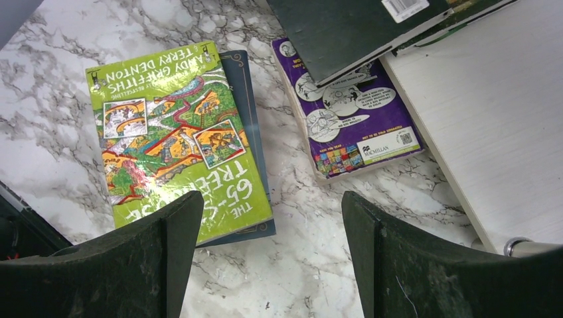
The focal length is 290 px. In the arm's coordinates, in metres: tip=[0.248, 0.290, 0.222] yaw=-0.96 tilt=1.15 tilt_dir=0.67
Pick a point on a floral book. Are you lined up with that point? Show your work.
Floral book: pixel (176, 152)
Going straight down, the gripper lands at: (299, 221)
Gap right in the picture ~ -0.104 m
Gap up in the picture ~ 0.058 m
Picture right, in the arm's axes = (cos(yaw), sin(yaw)) = (cos(-0.96), sin(-0.96)) = (0.574, -0.819)
Picture up, in the arm's axes = (-sin(yaw), cos(yaw)) = (0.819, 0.574)
Move = gap right * picture right + gap up * picture up = -0.104 * (0.574, -0.819) + 0.058 * (0.819, 0.574) = (-0.012, 0.118) m
Goal = tip + move = (0.248, 0.290) + (-0.012, 0.118) = (0.236, 0.408) m
Length of the move = sqrt((-0.012)**2 + 0.118**2) = 0.119 m
Lined up (within 0.02 m)? 0.119 >= 0.02, so no
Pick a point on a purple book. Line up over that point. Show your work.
Purple book: pixel (352, 116)
Going straight down, the gripper lands at: (299, 221)
Gap right in the picture ~ 0.070 m
Gap up in the picture ~ 0.121 m
Picture right, in the arm's axes = (cos(yaw), sin(yaw)) = (cos(-0.96), sin(-0.96)) = (0.574, -0.819)
Picture up, in the arm's axes = (-sin(yaw), cos(yaw)) = (0.819, 0.574)
Move = gap right * picture right + gap up * picture up = 0.070 * (0.574, -0.819) + 0.121 * (0.819, 0.574) = (0.139, 0.012) m
Goal = tip + move = (0.248, 0.290) + (0.139, 0.012) = (0.387, 0.302) m
Length of the move = sqrt(0.139**2 + 0.012**2) = 0.140 m
Lined up to begin with (within 0.02 m)? 0.140 >= 0.02, so no
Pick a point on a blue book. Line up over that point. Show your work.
Blue book: pixel (233, 57)
Going straight down, the gripper lands at: (299, 221)
Gap right in the picture ~ -0.064 m
Gap up in the picture ~ 0.178 m
Picture right, in the arm's axes = (cos(yaw), sin(yaw)) = (cos(-0.96), sin(-0.96)) = (0.574, -0.819)
Picture up, in the arm's axes = (-sin(yaw), cos(yaw)) = (0.819, 0.574)
Move = gap right * picture right + gap up * picture up = -0.064 * (0.574, -0.819) + 0.178 * (0.819, 0.574) = (0.109, 0.155) m
Goal = tip + move = (0.248, 0.290) + (0.109, 0.155) = (0.357, 0.445) m
Length of the move = sqrt(0.109**2 + 0.155**2) = 0.189 m
Lined up to begin with (within 0.02 m)? 0.189 >= 0.02, so no
